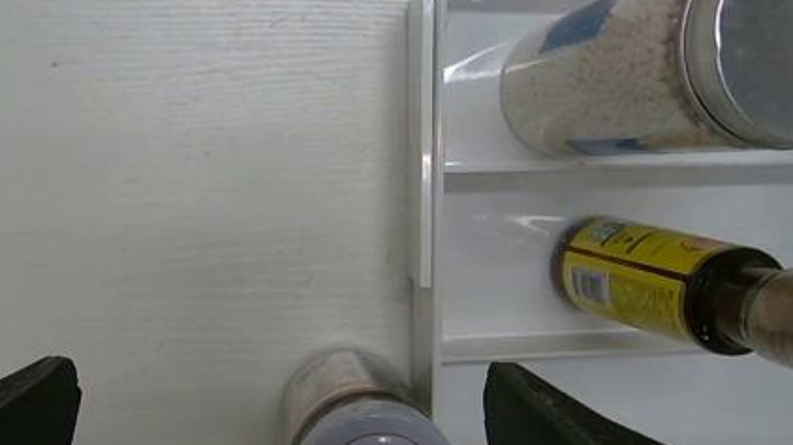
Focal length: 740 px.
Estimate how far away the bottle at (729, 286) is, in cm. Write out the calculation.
Real size ≈ 3.6 cm
Edge pixels: (714, 352), (739, 246)
Apparent size = √((739 − 714)² + (352 − 246)²) = 109 px
Depth = focal length × real size / apparent size = 740 × 3.6 / 109 = 24.4 cm
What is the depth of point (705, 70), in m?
0.187
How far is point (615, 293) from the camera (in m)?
0.286
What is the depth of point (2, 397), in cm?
11.9
